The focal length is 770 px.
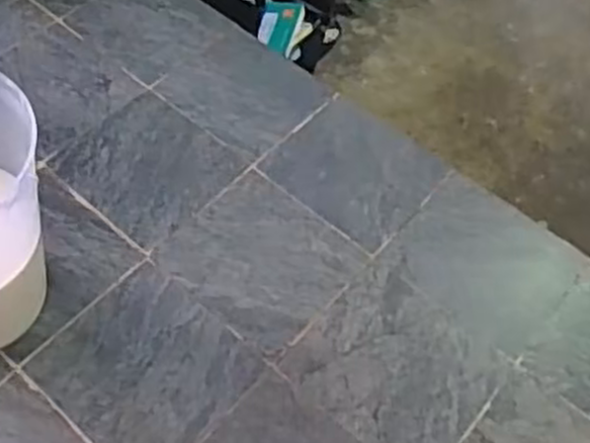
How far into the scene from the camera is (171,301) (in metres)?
0.681

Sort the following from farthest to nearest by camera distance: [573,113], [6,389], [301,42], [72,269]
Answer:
[573,113] > [301,42] > [72,269] > [6,389]

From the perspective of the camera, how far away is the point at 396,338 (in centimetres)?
70.0

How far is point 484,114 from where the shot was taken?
2387mm

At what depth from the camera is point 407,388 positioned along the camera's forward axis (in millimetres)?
675

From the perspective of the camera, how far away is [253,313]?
68.5cm

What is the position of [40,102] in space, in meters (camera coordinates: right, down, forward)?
(-0.270, -0.126, 0.783)

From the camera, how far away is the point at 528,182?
7.333 feet

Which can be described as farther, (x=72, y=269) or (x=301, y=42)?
(x=301, y=42)

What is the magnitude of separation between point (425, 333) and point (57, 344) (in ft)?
1.050

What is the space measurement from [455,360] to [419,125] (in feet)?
5.340

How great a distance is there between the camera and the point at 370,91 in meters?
2.366

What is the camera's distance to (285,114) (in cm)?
83.7

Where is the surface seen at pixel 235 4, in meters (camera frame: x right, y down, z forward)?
(-0.113, -0.414, 1.439)

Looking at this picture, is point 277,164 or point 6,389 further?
point 277,164

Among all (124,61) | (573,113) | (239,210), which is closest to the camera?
(239,210)

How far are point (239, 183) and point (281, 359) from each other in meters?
0.190

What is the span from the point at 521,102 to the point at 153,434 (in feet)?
6.737

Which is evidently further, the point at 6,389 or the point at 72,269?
the point at 72,269

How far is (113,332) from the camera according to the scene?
2.149 ft

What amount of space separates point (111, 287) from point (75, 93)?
0.244 meters

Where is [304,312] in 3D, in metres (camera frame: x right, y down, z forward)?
(0.007, 0.080, 0.697)

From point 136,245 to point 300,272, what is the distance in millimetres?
154
